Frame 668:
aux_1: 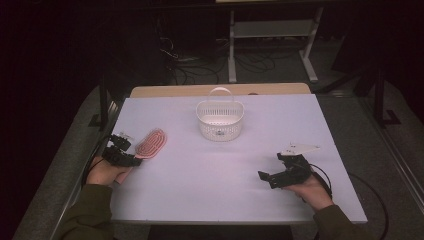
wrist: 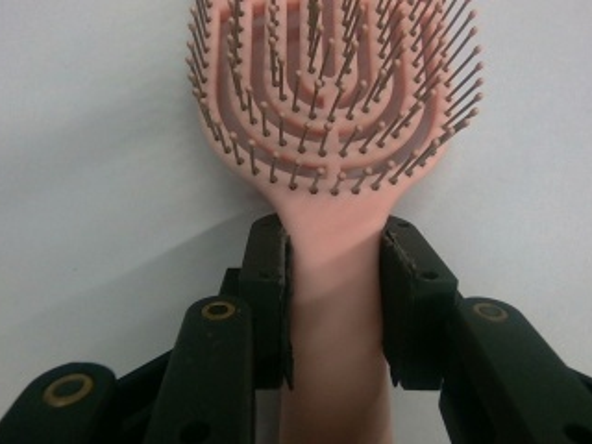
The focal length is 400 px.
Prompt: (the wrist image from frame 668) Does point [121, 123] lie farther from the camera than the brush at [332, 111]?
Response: Yes.

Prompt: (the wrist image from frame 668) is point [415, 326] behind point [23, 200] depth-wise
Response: No.

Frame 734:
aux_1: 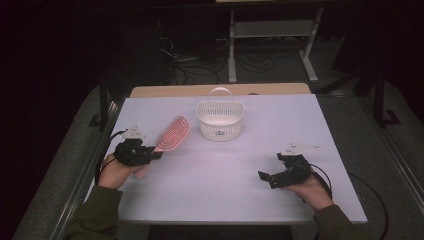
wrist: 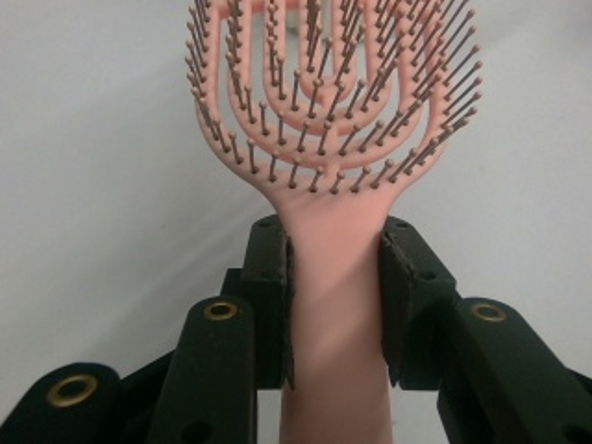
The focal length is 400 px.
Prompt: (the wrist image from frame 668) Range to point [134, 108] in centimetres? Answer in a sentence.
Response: Seen from the camera, point [134, 108] lies at a depth of 12.1 centimeters.

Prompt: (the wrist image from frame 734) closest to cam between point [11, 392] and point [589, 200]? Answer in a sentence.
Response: Of point [589, 200] and point [11, 392], the one nearer the lens is point [11, 392].

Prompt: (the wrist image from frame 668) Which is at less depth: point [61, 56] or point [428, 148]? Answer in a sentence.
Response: Of point [61, 56] and point [428, 148], the shallower in depth is point [428, 148].

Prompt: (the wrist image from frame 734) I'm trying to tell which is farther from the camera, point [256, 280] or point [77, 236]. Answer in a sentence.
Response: Comparing point [256, 280] with point [77, 236], the object at greater depth is point [77, 236].

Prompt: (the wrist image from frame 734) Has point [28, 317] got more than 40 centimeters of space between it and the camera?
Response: No.

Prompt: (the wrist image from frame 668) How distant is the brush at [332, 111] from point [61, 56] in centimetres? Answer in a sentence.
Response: Going straight from point [61, 56] to the brush at [332, 111] covers 9.2 centimeters.

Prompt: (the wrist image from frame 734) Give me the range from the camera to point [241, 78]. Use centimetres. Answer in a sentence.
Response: Along the camera's viewing axis, point [241, 78] is 8.8 centimeters out.

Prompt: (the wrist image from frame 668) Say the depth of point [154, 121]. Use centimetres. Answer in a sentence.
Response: Along the camera's viewing axis, point [154, 121] is 12.1 centimeters out.

